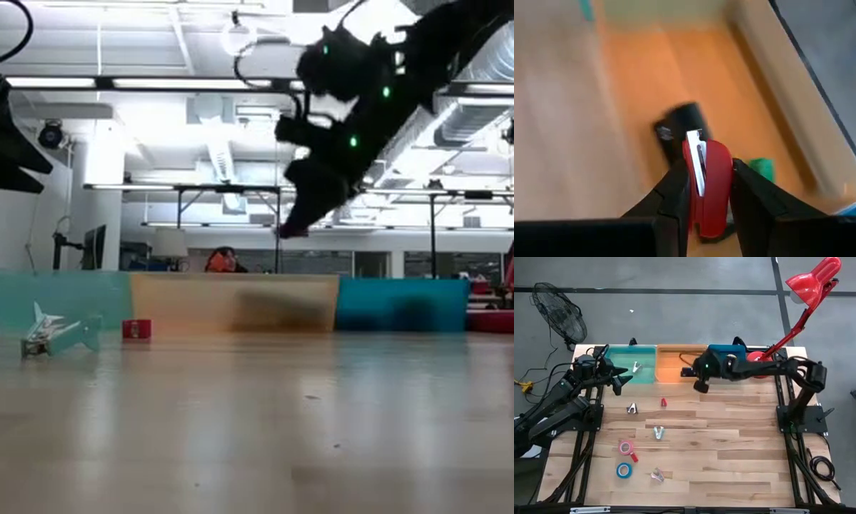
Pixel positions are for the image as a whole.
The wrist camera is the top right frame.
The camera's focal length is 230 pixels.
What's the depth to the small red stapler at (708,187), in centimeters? Roughly 9 centimeters from the viewpoint.
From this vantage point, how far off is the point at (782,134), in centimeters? It's roughly 27 centimeters from the lens.
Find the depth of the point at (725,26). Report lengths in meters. That's 0.31 meters.
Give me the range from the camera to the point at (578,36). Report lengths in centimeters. I'd say 25 centimeters.
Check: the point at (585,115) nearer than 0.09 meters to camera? no
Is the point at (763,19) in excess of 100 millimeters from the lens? yes
